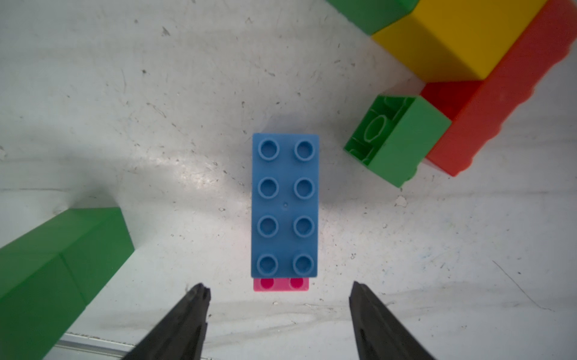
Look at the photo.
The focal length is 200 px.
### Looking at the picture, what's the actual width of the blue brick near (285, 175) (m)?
0.030 meters

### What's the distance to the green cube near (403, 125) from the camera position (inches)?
3.2 inches

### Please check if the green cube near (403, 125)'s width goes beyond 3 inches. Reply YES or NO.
NO

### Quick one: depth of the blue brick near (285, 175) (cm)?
9.0 centimeters

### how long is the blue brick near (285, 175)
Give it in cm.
6.1 centimeters

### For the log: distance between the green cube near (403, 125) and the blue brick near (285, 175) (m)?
0.052 meters

